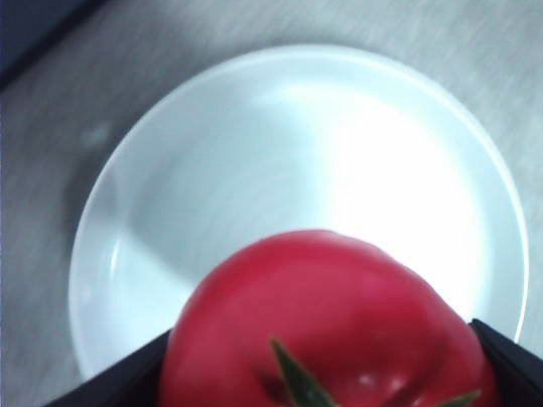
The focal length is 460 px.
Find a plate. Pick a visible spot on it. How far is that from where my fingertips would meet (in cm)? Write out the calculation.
Where the fingertips would meet: pixel (333, 335), depth: about 12.3 cm
Plate: pixel (307, 136), depth: about 20.1 cm
Ahead = object depth - fingertip depth = 20.1 - 12.3 = 7.8 cm
Right of the fingertips: about -1.1 cm
Down from the fingertips: about -6.9 cm
Distance = sqrt(ahead^2 + right^2 + down^2) = sqrt(7.8^2 + (-1.1)^2 + (-6.9)^2) = 10.5 cm
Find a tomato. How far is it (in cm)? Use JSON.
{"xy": [361, 320], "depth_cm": 8.0}
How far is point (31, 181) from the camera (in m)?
0.186
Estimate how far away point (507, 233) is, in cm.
21.3
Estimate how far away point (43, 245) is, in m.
0.188
